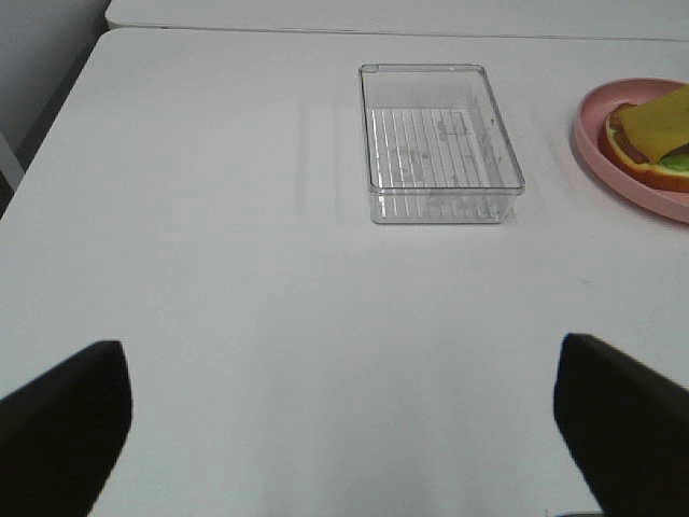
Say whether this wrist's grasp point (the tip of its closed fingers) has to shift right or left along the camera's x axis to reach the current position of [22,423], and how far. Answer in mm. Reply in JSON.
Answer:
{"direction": "left", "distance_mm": 50}

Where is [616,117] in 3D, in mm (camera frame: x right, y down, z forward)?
(278, -119, 545)

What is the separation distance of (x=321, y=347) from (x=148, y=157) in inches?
10.81

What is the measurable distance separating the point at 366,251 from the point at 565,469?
8.53 inches

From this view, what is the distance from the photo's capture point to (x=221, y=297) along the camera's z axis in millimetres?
424

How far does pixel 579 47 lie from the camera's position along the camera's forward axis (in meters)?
0.691

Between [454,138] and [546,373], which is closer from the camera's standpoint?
[546,373]

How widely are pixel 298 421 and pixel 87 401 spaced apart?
0.276m

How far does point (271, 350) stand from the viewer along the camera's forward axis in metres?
0.395

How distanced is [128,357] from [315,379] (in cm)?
13.7

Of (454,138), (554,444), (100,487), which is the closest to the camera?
(100,487)

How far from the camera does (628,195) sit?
0.500m

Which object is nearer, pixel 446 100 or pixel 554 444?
pixel 554 444

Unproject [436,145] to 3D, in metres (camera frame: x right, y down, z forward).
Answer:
(0.099, -0.094, 0.560)

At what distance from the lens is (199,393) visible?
0.371 metres

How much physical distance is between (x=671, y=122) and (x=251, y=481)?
1.574 feet

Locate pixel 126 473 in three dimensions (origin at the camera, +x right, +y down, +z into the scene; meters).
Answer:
(-0.135, 0.149, 0.336)

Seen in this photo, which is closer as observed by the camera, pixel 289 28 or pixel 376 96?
pixel 376 96

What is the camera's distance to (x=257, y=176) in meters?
0.519

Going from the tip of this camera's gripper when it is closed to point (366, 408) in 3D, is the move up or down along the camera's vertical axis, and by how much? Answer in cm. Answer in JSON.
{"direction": "down", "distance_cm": 8.8}

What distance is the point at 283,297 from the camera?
0.426 m

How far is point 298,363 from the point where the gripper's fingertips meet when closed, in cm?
27.6

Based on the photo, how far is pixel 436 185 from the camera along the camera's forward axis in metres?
0.521

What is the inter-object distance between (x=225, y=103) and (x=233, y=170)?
11.1cm

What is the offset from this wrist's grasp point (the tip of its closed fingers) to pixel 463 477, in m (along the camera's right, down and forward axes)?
(0.077, 0.122, 0.218)

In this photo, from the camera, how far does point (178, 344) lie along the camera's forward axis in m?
0.397

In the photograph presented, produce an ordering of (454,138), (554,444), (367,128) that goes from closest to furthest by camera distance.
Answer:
(554,444), (367,128), (454,138)
